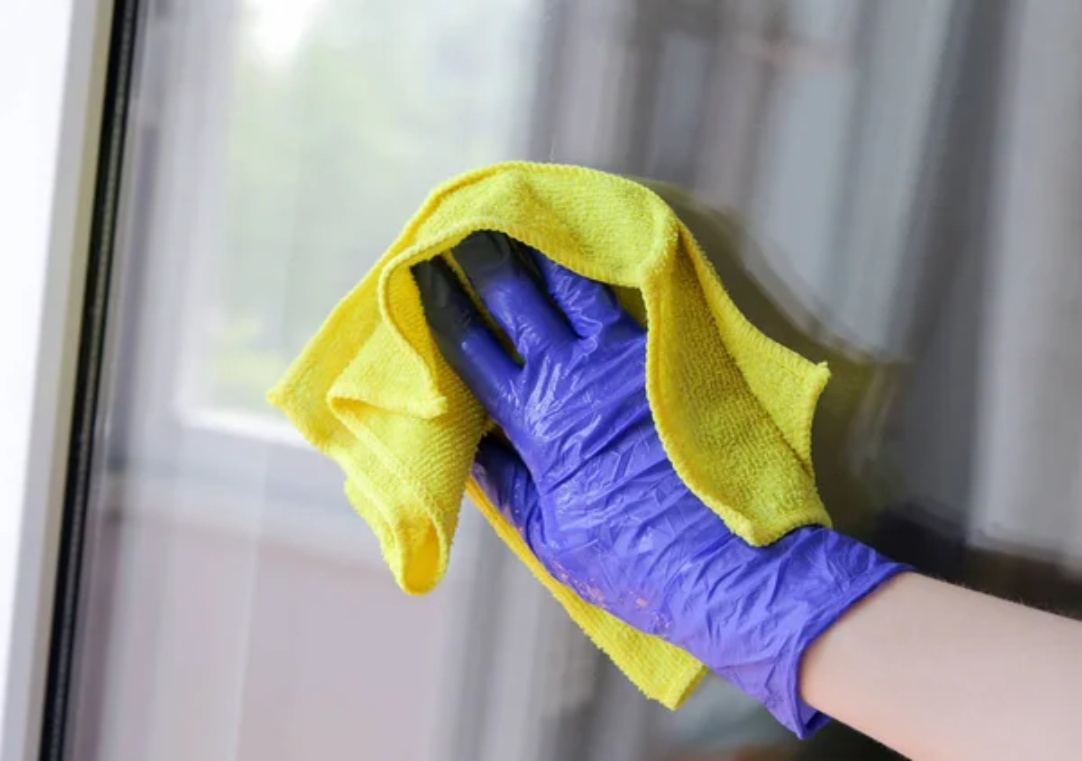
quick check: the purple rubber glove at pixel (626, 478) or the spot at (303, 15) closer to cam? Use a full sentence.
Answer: Weighing the purple rubber glove at pixel (626, 478) against the spot at (303, 15) for camera distance, the nearer is the purple rubber glove at pixel (626, 478).
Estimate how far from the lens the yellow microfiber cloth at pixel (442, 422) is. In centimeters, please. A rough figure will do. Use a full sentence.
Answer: The range from the camera to the yellow microfiber cloth at pixel (442, 422) is 65 centimeters.
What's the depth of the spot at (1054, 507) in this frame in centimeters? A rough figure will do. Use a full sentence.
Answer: From the lens, the spot at (1054, 507) is about 59 centimeters away.
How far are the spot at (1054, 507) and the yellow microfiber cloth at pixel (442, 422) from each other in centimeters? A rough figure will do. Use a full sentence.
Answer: Measured in 3D, the distance from the spot at (1054, 507) to the yellow microfiber cloth at pixel (442, 422) is 24 centimeters.
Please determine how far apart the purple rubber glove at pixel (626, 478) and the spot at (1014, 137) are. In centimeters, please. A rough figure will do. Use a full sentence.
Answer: As the crow flies, the purple rubber glove at pixel (626, 478) to the spot at (1014, 137) is 20 centimeters.
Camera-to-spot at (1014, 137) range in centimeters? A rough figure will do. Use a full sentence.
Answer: In camera coordinates, the spot at (1014, 137) has a depth of 59 centimeters.
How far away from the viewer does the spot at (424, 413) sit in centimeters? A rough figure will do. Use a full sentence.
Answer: The estimated depth of the spot at (424, 413) from the camera is 64 centimeters.
